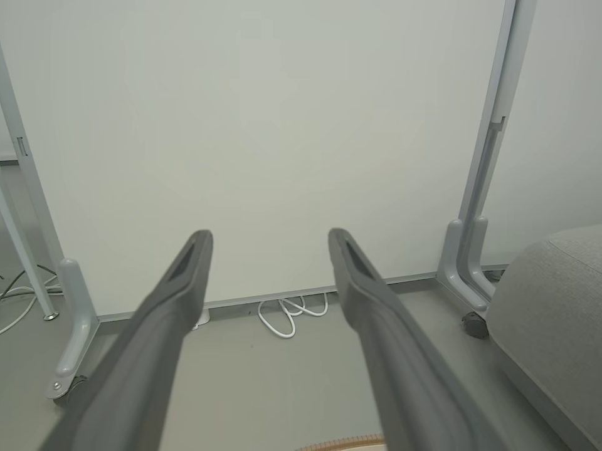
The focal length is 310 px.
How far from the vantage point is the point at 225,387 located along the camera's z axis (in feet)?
2.124

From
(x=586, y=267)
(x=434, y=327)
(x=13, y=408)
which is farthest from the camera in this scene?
(x=434, y=327)

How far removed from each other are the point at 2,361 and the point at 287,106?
35.74 inches

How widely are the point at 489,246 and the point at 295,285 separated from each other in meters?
0.576

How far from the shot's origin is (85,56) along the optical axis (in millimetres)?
489

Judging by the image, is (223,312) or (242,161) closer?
(242,161)

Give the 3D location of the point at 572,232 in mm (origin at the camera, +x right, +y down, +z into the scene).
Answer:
(483, 13, 561)

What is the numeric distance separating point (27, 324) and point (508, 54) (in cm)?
138.7

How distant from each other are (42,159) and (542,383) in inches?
38.59

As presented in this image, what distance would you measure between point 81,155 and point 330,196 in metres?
0.525

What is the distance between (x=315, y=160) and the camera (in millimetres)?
673

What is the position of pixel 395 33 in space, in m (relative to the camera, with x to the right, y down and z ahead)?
(0.186, -0.379, 0.597)

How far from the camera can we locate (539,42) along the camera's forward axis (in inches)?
26.40

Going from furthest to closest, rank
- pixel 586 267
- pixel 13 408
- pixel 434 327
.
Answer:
pixel 434 327 → pixel 13 408 → pixel 586 267

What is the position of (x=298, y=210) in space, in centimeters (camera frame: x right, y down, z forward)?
(-0.5, -3.5, 71.8)

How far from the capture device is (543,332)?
520 millimetres

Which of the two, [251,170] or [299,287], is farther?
[299,287]

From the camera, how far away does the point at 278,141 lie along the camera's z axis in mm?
636

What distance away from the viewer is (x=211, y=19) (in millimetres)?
513

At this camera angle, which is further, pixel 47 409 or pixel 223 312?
pixel 223 312

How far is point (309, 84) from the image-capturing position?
0.602 meters

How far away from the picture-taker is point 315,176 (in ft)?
2.261

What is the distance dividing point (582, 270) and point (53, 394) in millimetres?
943
